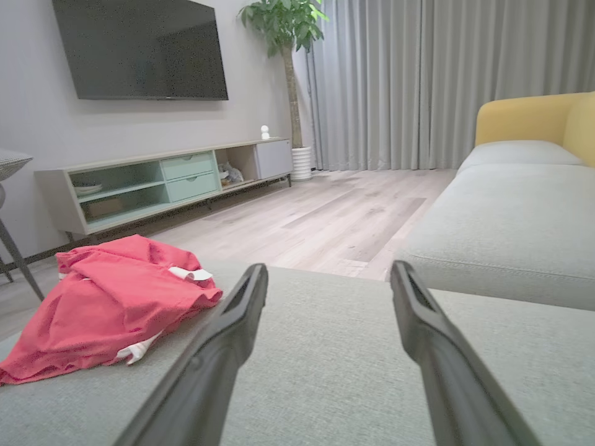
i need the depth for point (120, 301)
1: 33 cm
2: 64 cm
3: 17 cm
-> 1
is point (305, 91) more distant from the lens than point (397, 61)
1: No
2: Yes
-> 2
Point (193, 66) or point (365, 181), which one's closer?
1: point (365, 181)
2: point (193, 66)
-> 2
